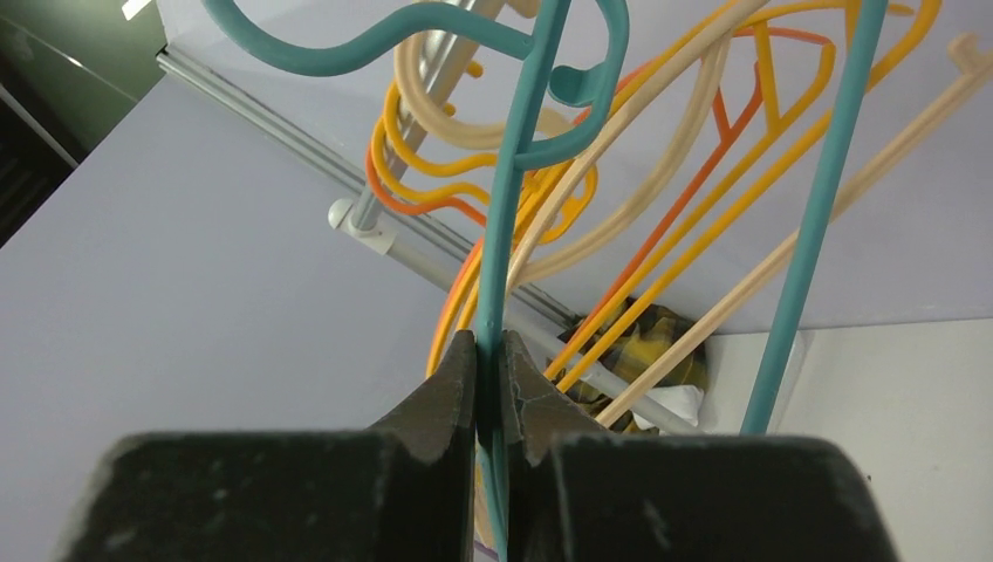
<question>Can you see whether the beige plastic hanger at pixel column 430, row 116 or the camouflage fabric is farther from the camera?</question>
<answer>The camouflage fabric.</answer>
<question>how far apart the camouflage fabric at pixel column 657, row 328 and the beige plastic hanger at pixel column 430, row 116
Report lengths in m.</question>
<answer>0.636 metres.</answer>
